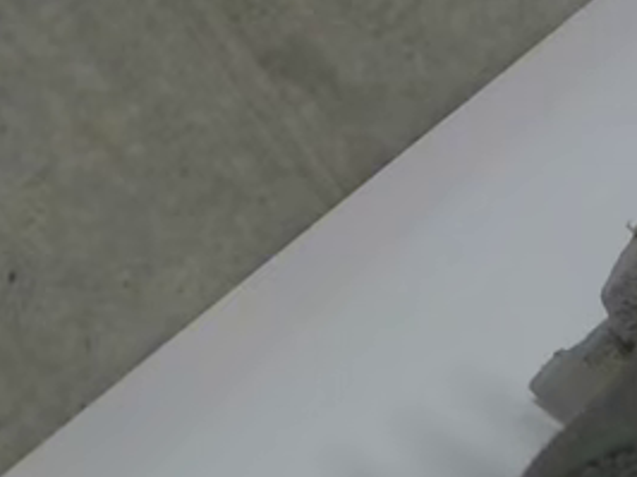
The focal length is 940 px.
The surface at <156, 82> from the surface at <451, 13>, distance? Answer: 234 mm
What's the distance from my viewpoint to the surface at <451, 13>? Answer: 723 mm
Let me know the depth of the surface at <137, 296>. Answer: 676 mm
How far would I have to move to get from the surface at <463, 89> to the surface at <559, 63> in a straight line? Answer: 91 mm
